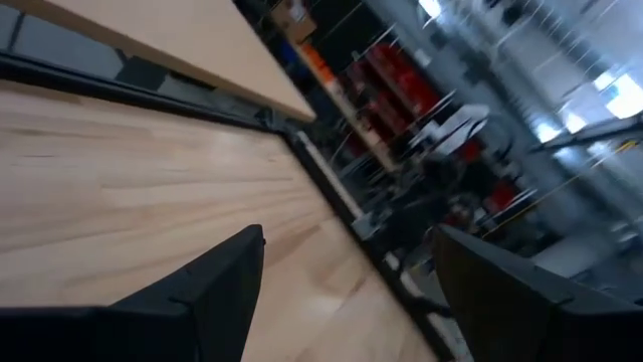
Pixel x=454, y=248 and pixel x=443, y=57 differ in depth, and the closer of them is pixel x=454, y=248.
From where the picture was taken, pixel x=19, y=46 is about 32.8 cm away.
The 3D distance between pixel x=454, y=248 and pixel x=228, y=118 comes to 58.6 cm.
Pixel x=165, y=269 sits 31.6 cm from the camera.
